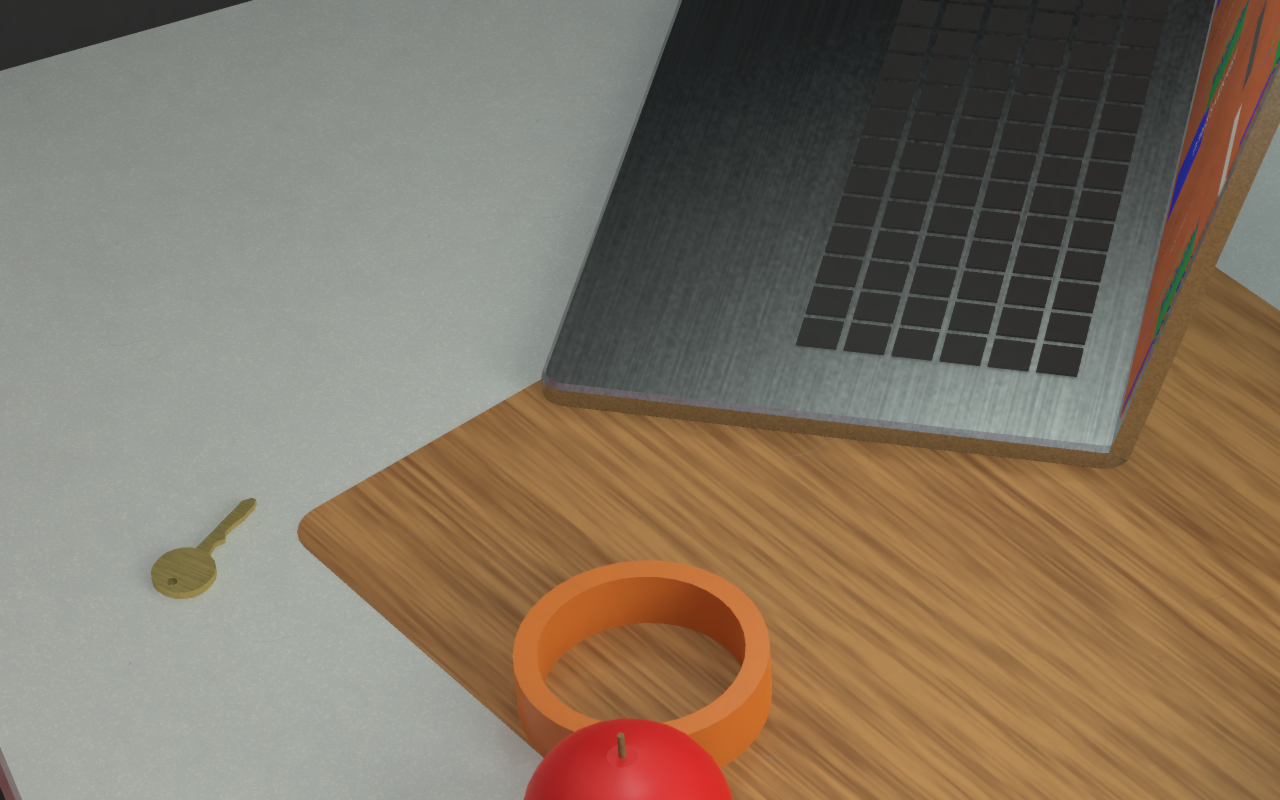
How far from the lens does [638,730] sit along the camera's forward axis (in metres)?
1.628

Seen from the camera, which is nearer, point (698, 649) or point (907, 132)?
point (698, 649)

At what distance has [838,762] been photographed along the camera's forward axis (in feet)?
5.589

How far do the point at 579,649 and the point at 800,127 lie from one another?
301 millimetres

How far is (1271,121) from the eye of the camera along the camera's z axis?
1.678 m

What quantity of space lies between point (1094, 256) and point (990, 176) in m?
0.065

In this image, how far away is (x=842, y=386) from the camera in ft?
6.023

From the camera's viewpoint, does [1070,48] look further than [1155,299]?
Yes

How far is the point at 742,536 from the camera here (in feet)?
5.885

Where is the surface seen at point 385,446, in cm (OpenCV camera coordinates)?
(-9.9, 1.8, 184.3)

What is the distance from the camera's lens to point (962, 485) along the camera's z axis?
5.932 feet

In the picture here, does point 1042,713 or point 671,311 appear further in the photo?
point 671,311

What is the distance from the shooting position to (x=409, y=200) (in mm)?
1954

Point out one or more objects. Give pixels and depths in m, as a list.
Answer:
- key (196, 562): 1.795 m

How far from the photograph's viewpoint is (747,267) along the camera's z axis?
1.892 m

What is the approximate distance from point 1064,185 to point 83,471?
0.412 meters

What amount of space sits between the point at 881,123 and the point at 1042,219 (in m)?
0.091

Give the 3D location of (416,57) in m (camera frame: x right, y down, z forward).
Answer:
(-0.096, -0.146, 2.026)
